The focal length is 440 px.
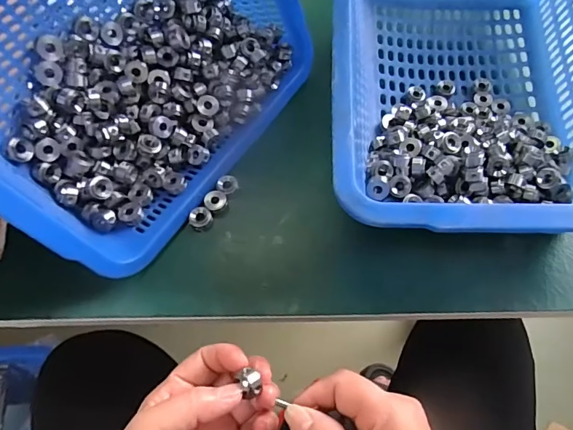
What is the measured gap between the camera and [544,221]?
0.958 ft

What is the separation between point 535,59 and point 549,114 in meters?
0.073

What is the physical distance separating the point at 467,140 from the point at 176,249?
28.2 centimetres

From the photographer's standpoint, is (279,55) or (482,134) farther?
(279,55)

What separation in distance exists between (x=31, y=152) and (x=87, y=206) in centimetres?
5.9

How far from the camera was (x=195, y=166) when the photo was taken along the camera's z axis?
1.443 ft

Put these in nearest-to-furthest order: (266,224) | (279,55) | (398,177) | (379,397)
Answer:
(379,397) → (398,177) → (266,224) → (279,55)

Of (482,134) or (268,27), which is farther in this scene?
(268,27)

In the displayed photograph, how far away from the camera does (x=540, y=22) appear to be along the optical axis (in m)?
0.455

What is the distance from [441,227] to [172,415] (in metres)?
0.206

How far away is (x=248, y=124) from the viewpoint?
446mm

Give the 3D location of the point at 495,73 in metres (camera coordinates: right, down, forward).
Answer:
(0.238, -0.162, 0.466)

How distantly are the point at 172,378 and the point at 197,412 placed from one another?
48 millimetres

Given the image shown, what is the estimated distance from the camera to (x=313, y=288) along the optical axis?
390 millimetres

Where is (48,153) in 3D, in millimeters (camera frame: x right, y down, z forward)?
(-196, -53, 402)

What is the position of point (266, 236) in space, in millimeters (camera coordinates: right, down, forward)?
(-16, 20, 415)

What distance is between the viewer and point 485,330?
50.2 centimetres

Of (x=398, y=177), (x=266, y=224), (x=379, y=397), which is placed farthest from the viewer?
(x=266, y=224)

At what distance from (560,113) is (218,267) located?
1.222 ft

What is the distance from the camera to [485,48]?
0.476 metres

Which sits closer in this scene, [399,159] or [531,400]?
[399,159]

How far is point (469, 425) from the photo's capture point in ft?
1.640

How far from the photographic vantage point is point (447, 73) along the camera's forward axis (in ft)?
1.559
